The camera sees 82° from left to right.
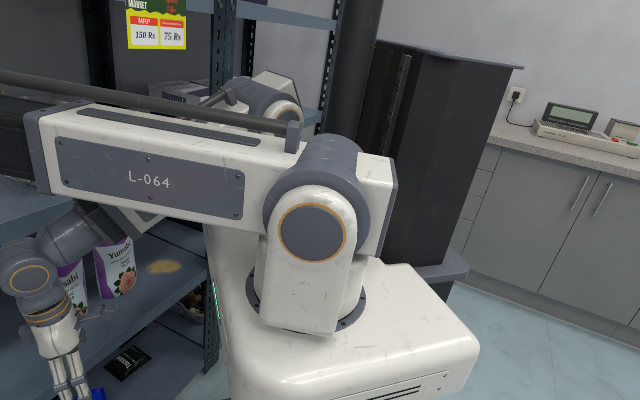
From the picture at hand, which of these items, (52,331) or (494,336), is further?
(494,336)

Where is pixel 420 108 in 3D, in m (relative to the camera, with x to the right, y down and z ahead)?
(0.134, -0.122, 0.486)

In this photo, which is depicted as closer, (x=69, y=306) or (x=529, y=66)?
(x=69, y=306)

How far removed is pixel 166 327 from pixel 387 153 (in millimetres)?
1305

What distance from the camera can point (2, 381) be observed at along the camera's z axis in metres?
0.755

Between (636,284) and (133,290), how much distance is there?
2173mm

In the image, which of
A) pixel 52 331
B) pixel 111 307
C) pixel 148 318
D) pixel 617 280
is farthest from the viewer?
pixel 617 280

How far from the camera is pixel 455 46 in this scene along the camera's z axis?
2.230 m

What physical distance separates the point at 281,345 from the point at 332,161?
0.191m

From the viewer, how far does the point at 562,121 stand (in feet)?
6.523

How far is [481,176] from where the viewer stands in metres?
1.871

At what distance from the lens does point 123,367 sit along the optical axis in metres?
1.246

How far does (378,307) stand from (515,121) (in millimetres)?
2205

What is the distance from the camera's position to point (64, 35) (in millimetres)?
1003

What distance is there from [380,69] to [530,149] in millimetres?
1452

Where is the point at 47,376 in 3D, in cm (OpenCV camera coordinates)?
(-58.1, 37.7, 77.9)

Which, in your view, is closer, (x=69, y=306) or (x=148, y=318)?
(x=69, y=306)

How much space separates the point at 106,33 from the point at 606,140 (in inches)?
84.31

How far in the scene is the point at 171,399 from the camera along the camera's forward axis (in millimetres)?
1228

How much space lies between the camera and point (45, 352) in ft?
1.811

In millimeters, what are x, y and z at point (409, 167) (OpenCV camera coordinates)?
(127, -46, 519)

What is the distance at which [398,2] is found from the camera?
2.275 m

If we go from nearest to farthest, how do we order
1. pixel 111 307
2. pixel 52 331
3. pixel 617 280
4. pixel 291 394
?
pixel 291 394
pixel 52 331
pixel 111 307
pixel 617 280
